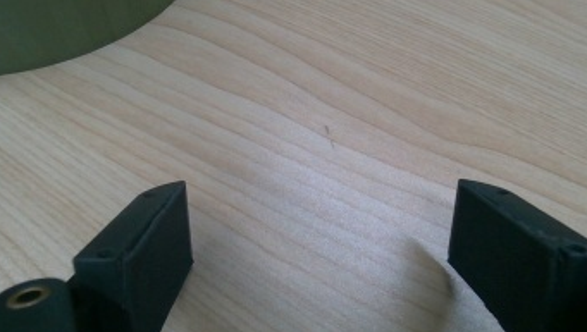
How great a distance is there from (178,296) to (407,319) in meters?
0.06

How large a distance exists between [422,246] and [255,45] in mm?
97

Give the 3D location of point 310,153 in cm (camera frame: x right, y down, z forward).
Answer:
(0.6, -0.4, 12.3)

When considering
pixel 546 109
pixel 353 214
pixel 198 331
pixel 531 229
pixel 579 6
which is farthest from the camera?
pixel 579 6

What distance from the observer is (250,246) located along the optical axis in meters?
0.10

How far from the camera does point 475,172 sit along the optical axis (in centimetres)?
12.4

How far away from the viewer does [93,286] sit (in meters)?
0.06

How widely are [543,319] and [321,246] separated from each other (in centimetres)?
5.6

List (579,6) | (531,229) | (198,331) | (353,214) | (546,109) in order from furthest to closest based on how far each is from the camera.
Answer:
(579,6)
(546,109)
(353,214)
(198,331)
(531,229)

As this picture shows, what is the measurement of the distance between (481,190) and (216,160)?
76 mm

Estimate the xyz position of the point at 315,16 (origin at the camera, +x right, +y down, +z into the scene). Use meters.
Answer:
(0.010, -0.064, 0.161)

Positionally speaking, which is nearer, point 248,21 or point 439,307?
point 439,307

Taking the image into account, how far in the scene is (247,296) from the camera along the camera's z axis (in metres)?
0.10

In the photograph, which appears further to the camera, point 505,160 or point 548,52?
point 548,52

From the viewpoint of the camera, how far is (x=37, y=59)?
0.431 ft

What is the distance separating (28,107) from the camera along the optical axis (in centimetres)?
12.5

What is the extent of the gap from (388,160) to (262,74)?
5.6cm

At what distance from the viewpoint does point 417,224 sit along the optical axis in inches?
4.42

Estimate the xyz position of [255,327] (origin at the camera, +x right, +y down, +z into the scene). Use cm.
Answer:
(-1.0, 4.1, 9.4)

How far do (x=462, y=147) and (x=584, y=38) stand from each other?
93mm

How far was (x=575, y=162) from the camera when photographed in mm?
129

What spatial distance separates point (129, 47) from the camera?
144 millimetres

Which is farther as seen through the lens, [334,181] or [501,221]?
[334,181]
